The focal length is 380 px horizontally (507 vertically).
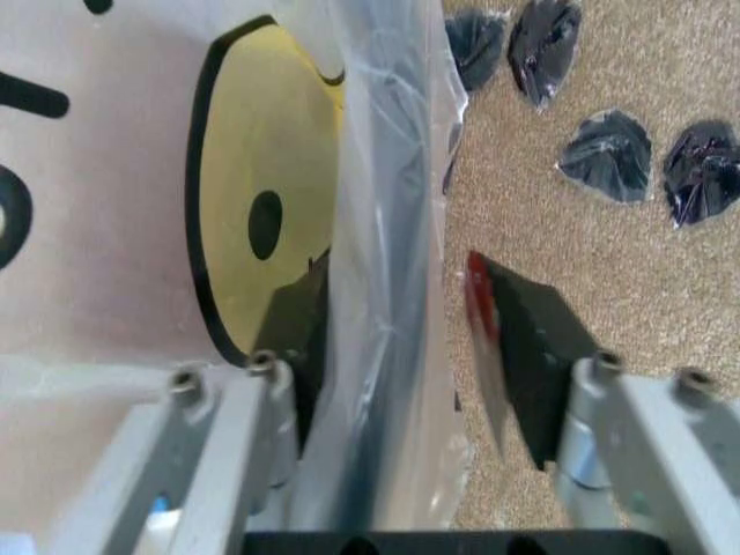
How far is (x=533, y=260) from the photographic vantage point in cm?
29.5

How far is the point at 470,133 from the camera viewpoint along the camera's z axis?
30.6 centimetres

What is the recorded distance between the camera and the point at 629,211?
0.28m

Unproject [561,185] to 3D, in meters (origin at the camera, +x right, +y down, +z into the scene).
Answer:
(0.151, -0.055, 0.290)

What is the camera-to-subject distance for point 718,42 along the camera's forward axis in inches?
10.36

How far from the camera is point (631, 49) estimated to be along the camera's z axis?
276mm

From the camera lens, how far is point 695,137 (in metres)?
0.27

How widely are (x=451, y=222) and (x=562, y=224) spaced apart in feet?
0.28

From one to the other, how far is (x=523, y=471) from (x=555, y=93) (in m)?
0.22

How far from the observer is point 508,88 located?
0.979 feet

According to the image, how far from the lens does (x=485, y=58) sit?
302 millimetres

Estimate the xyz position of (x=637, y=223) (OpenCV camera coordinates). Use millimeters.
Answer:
(202, -32, 277)

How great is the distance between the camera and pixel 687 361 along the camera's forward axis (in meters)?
0.27

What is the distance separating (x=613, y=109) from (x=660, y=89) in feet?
0.10

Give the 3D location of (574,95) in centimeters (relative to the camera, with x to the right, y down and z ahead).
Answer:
(16.0, -10.7, 28.7)

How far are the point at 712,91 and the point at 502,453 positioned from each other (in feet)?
0.82

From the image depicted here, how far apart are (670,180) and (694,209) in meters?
0.02

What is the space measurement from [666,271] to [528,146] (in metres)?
0.12
